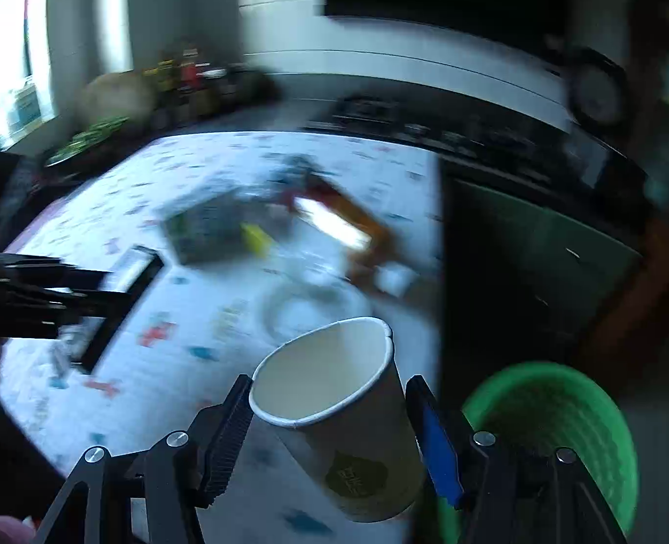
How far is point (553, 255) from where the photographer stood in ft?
2.299

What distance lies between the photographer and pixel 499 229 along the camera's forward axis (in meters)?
0.724

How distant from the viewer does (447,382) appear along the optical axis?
1.002m

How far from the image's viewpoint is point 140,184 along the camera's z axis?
1.701 ft

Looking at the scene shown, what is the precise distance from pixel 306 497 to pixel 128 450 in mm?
151

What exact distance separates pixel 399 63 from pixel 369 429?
1.235 m

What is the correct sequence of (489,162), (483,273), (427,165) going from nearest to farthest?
(427,165) → (489,162) → (483,273)

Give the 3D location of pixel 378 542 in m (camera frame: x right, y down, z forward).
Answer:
(0.031, 0.178, 0.139)

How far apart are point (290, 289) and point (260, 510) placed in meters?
0.209

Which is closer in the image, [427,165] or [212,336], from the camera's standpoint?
[212,336]

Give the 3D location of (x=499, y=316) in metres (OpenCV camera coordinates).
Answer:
(0.569, 0.141, 0.918)

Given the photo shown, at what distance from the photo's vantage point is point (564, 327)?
84.0cm

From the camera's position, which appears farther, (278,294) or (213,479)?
(278,294)

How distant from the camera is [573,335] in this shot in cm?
84.2

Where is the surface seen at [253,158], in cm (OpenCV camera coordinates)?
(-16.2, -23.4, 57.1)

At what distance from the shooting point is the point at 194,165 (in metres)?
0.563

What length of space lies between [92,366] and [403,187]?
48.6cm

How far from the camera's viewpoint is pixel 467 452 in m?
0.067

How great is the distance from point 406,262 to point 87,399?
37.4 centimetres

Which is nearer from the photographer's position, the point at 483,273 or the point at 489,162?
the point at 489,162

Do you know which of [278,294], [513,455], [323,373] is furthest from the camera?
[278,294]

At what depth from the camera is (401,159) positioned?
58.9 cm

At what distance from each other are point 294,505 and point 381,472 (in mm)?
110
